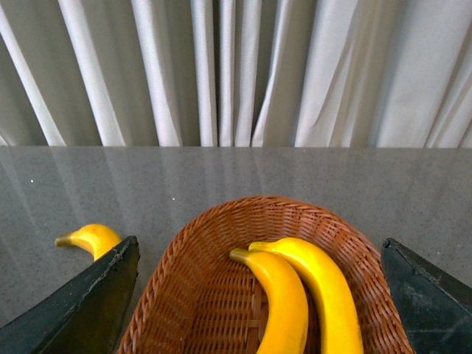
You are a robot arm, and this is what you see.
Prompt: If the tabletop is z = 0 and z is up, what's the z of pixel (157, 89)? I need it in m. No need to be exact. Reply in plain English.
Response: It's 0.13 meters up.

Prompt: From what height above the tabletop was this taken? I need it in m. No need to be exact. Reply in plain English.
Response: It's 0.30 meters up.

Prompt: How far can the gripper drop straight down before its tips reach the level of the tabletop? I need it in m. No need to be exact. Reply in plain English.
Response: The tips are 0.23 meters up.

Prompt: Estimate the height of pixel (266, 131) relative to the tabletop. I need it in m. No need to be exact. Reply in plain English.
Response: It's 0.04 meters up.

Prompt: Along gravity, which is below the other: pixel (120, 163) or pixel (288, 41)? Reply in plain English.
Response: Pixel (120, 163) is lower.

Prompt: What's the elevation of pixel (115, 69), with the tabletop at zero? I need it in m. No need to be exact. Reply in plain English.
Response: Its height is 0.17 meters.

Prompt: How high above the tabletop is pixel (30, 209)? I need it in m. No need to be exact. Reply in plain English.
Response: It's 0.00 meters up.

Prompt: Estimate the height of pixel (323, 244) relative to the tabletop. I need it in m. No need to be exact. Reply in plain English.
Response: Its height is 0.03 meters.

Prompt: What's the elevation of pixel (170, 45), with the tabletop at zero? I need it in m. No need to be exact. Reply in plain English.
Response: Its height is 0.22 meters.

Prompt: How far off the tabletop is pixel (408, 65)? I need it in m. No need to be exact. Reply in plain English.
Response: It's 0.19 meters up.

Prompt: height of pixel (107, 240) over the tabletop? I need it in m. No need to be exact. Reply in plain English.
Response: It's 0.03 meters up.

